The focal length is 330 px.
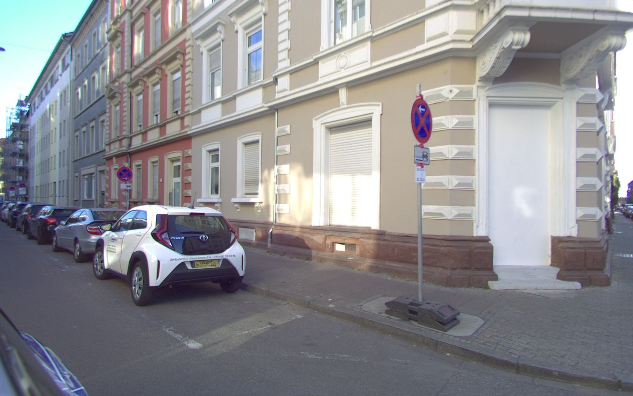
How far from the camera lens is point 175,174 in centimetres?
1526

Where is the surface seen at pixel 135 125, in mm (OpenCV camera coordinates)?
(-9719, -3838, 18172)

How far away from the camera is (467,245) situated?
5826 mm

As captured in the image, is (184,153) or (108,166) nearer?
(184,153)

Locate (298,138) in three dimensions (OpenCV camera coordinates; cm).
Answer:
(-36, -152, 878)

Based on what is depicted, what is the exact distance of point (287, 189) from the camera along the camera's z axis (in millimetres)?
8911

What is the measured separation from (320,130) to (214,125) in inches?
210

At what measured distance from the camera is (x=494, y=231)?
6.16 metres

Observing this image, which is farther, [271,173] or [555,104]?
[271,173]

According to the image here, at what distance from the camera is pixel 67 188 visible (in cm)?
2959

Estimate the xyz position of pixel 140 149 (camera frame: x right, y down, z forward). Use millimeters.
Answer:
(-8900, -2388, 17163)

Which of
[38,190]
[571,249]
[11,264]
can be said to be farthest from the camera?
[38,190]

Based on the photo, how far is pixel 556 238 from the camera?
616cm

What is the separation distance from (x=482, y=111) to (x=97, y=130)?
989 inches

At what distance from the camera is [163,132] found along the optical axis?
15305mm

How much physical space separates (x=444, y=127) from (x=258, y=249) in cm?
608

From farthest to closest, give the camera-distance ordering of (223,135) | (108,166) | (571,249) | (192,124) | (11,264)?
(108,166), (192,124), (223,135), (11,264), (571,249)

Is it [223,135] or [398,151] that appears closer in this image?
[398,151]

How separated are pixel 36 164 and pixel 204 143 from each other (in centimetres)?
4436

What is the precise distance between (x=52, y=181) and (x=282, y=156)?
36.7m

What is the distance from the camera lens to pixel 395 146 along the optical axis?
6.76 metres

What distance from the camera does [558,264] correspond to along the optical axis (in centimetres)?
606

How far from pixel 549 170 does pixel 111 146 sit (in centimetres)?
2188
